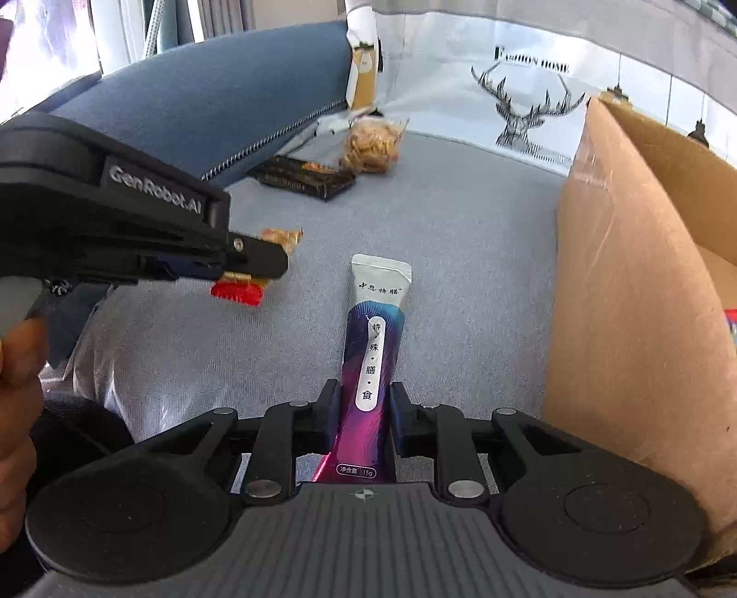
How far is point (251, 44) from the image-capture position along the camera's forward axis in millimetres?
299

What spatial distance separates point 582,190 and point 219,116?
327 mm

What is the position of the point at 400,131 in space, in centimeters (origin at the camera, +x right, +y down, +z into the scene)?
(3.3, -17.7, 30.9)

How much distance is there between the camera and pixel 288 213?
0.983 feet

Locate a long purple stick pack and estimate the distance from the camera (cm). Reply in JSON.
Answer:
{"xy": [373, 354], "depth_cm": 14.3}

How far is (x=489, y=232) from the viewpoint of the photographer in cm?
28.3

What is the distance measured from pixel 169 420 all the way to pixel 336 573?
6.73 inches

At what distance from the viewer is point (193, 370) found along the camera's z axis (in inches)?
7.51

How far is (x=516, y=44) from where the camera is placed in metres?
0.391

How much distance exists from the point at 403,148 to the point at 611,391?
0.374 metres

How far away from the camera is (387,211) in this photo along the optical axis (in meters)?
0.299

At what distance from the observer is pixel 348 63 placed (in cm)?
42.5

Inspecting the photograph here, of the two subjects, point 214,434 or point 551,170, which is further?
point 551,170

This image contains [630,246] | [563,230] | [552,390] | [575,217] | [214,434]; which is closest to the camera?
[214,434]

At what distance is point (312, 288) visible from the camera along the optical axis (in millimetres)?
237

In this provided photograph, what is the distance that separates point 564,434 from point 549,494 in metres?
0.028

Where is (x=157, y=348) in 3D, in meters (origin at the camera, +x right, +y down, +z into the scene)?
(-0.141, 0.026, 0.200)

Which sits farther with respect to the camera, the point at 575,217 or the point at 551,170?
the point at 551,170
